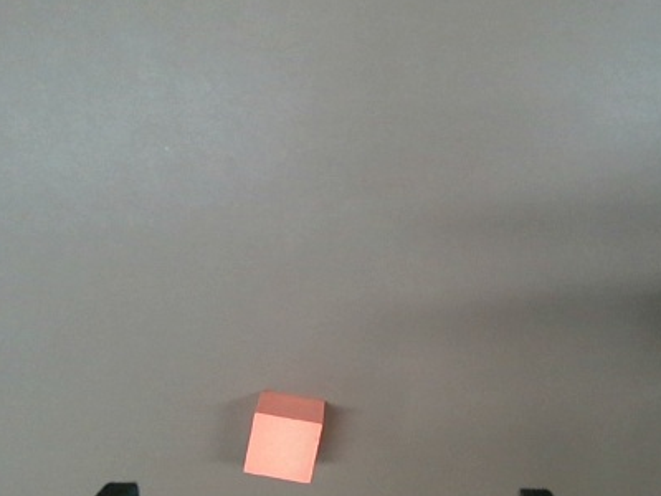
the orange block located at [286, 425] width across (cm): 6.0
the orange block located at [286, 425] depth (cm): 58.0
